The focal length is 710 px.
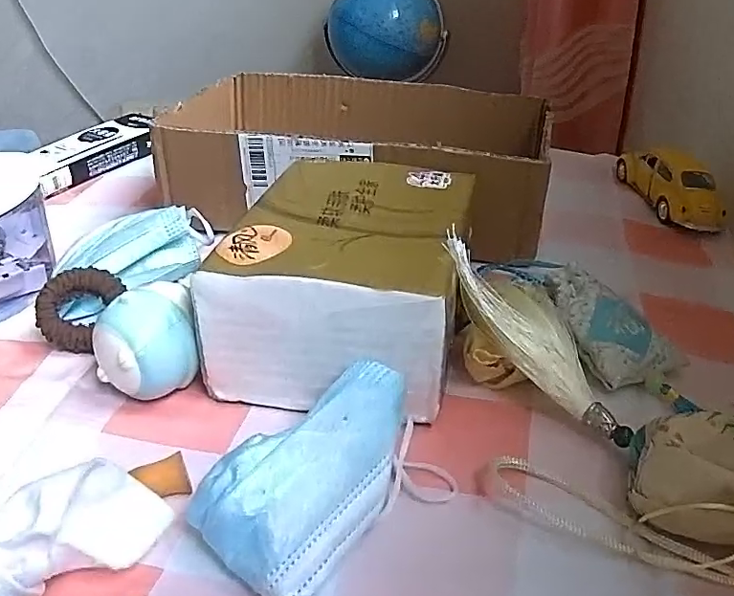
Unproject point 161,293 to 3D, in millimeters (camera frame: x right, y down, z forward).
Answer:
(-82, -4, 279)

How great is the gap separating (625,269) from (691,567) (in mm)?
224

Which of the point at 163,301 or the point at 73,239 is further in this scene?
the point at 73,239

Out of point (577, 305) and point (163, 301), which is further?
point (577, 305)

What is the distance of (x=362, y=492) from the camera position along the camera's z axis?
21.6cm

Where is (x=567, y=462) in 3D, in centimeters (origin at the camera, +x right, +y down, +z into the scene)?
(7.5, 6.0, 25.4)

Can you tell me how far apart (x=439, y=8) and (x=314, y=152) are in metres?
0.91

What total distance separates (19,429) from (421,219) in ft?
0.62

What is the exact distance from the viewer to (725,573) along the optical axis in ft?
0.66

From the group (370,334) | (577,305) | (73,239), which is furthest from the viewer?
(73,239)

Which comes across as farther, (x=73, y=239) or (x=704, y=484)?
(x=73, y=239)

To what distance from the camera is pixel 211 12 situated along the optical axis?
1.37m

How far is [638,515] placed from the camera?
0.23 metres

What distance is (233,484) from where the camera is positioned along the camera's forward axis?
8.00 inches

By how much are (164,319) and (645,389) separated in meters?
0.20

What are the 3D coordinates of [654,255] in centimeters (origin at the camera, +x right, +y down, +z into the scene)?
(17.5, -3.1, 41.6)

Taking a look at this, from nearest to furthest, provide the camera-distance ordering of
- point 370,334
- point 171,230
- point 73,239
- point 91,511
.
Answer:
point 91,511 < point 370,334 < point 171,230 < point 73,239

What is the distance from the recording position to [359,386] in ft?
0.79

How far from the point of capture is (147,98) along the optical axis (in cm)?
148.6

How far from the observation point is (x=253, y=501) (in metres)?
0.20

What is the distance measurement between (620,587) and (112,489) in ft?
0.54

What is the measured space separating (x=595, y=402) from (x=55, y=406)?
0.738ft

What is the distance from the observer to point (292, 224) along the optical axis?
0.955 ft
